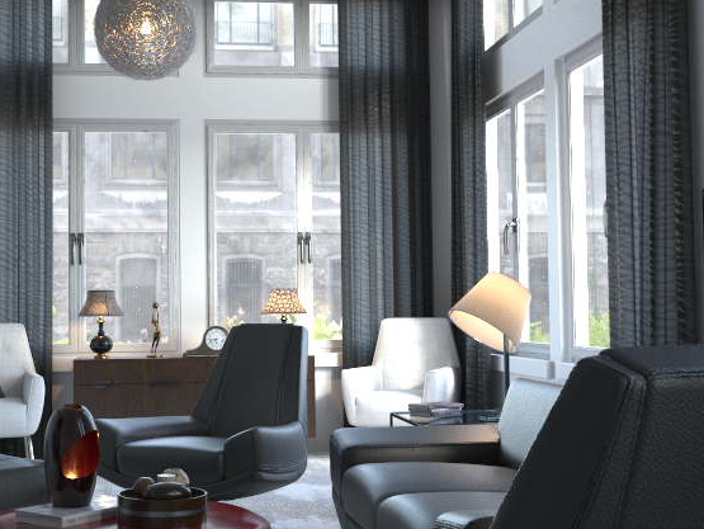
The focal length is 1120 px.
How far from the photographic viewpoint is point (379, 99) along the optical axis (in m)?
7.14

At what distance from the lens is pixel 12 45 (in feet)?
22.0

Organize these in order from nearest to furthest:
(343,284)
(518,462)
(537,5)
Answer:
(518,462) → (537,5) → (343,284)

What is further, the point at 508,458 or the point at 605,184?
the point at 605,184

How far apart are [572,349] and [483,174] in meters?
1.38

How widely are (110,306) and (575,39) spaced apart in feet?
9.85

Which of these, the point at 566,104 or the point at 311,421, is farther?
the point at 311,421

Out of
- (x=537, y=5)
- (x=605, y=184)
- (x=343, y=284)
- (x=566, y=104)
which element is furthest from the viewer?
(x=343, y=284)

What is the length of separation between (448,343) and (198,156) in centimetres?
194

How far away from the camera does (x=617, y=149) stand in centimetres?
454

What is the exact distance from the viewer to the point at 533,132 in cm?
606

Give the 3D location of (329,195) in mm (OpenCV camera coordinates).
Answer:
(-148, -438, 7184)

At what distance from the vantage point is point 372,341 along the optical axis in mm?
7005

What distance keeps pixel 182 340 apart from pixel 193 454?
2846 millimetres

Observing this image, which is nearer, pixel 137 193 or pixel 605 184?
pixel 605 184

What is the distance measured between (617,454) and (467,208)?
537 centimetres

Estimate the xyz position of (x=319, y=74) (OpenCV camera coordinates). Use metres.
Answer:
(-0.21, -1.22, 7.18)

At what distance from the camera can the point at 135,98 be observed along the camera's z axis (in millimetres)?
6981

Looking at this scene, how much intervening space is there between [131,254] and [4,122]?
111cm

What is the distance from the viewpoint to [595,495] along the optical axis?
51.2 inches

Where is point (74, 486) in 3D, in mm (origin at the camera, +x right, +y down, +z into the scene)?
(-759, 606, 3038)

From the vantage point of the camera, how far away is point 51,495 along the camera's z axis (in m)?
3.06

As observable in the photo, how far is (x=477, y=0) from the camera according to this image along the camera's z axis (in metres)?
6.48
